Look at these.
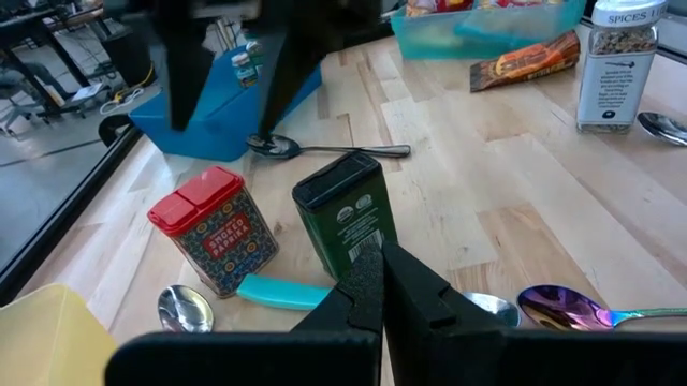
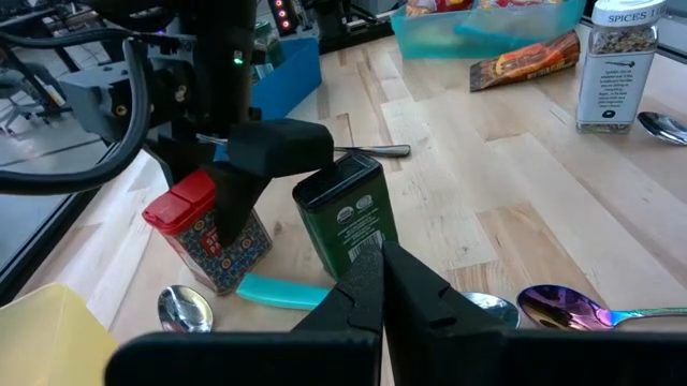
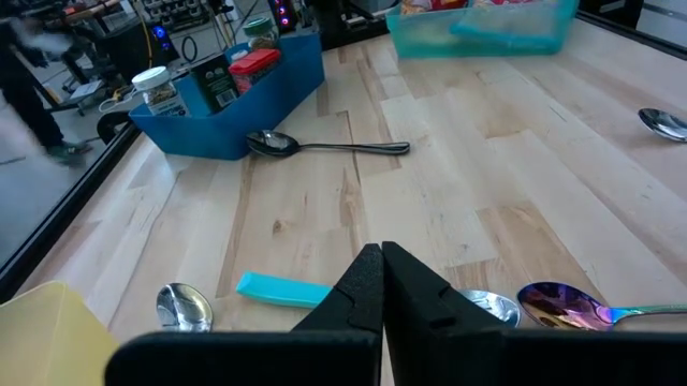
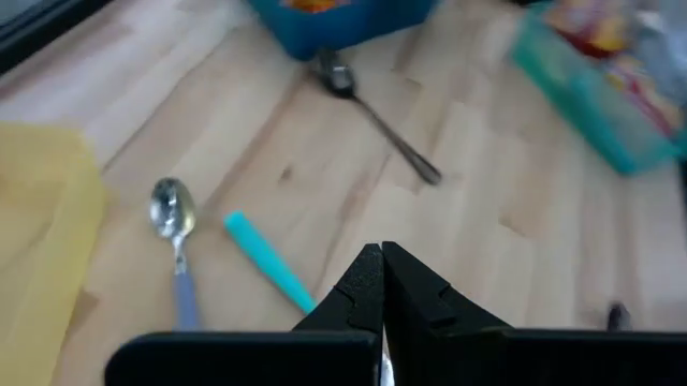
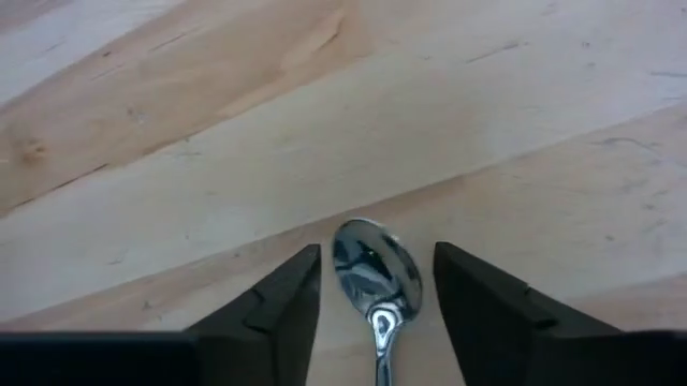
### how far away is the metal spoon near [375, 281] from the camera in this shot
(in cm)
10.7cm.

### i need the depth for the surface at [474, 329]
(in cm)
7.9cm.

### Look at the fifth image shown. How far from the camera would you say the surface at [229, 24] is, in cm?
11.2cm.

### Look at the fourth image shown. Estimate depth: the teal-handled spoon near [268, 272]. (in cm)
27.8cm.

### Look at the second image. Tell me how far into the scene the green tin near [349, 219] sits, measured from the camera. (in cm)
22.7cm.

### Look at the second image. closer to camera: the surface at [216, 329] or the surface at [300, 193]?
The surface at [300, 193].

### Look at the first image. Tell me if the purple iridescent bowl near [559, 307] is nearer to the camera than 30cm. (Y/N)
Y.

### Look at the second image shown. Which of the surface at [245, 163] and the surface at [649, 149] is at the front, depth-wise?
The surface at [245, 163].

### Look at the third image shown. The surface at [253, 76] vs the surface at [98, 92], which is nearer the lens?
The surface at [253, 76].

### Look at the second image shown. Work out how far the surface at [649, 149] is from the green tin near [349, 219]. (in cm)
26.7cm.

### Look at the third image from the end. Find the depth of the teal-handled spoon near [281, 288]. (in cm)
25.2cm.

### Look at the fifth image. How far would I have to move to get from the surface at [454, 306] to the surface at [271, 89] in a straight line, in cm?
8.5cm.

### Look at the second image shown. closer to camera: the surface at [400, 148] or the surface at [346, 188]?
The surface at [346, 188].

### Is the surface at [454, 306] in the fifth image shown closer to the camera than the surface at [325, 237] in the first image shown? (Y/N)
Y.

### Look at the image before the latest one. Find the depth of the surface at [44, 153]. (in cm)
25.2cm.

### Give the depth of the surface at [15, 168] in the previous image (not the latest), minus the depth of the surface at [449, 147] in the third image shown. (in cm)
-9.2cm.

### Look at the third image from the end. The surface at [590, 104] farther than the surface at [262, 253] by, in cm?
5.3cm.

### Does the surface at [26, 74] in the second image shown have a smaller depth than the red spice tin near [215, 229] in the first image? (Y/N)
N.

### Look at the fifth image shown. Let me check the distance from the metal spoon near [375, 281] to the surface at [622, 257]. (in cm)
6.9cm.

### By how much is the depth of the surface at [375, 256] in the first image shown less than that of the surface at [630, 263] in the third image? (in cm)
12.2cm.

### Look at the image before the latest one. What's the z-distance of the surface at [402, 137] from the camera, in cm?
39.3cm.

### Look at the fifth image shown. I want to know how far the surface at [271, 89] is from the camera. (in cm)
11.2cm.

